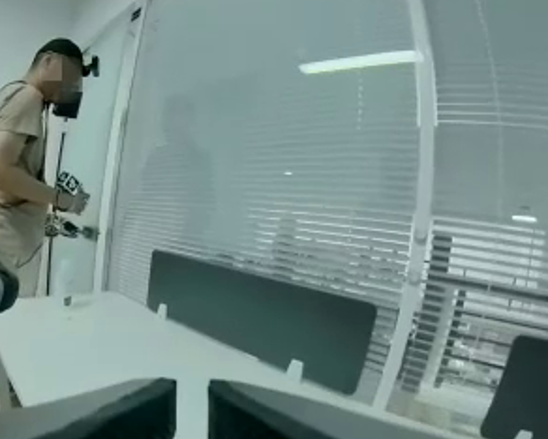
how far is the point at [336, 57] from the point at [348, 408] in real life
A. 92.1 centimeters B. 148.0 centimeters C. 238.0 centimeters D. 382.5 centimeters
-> A. 92.1 centimeters
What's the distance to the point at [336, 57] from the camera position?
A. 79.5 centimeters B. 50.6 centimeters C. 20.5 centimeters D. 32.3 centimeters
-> A. 79.5 centimeters
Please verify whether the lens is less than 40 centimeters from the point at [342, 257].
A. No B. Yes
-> A. No
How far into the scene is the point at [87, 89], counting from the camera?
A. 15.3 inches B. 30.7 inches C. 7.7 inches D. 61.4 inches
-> D. 61.4 inches
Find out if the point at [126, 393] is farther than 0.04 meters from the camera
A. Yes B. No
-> A. Yes
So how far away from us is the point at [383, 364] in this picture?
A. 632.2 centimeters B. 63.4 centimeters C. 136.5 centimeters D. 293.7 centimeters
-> B. 63.4 centimeters
